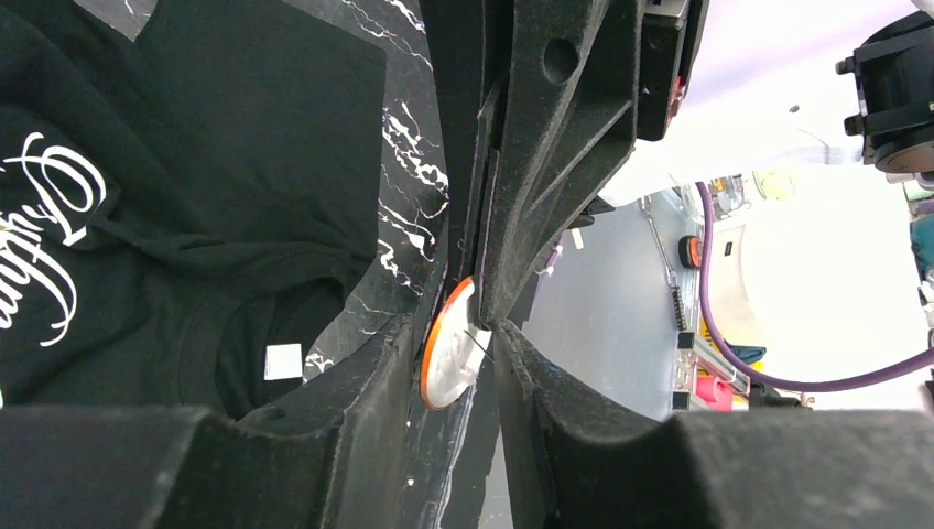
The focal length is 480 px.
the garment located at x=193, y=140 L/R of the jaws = left
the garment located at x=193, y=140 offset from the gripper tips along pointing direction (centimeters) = 21.6
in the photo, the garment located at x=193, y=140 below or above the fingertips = above
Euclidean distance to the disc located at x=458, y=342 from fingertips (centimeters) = 1.0
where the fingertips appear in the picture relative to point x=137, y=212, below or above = below
